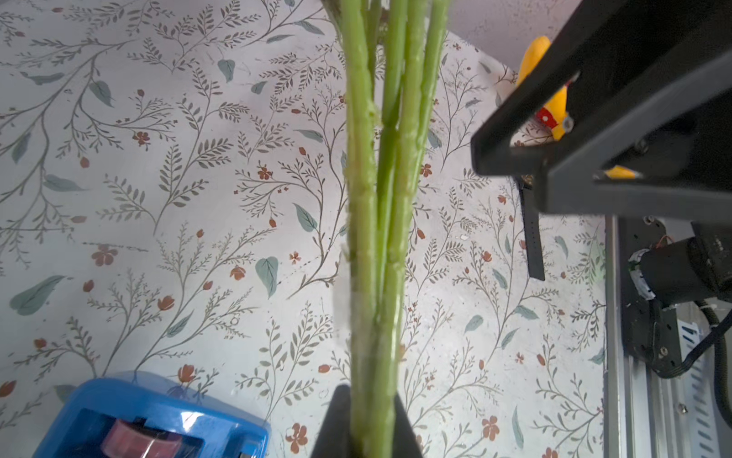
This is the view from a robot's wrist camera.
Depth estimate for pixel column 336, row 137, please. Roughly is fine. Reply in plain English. 340 mm from the camera.
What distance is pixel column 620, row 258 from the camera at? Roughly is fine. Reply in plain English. I'd estimate 385 mm.
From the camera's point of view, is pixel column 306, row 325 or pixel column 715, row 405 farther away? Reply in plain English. Looks like pixel column 715, row 405.
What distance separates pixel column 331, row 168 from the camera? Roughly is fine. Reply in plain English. Somewhere near 324 mm.
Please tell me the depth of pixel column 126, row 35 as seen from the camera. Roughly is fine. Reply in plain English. Estimated at 320 mm.
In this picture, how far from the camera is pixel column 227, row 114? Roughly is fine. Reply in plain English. Roughly 317 mm from the viewpoint.
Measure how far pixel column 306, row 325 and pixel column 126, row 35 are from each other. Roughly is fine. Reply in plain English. 335 mm or so.
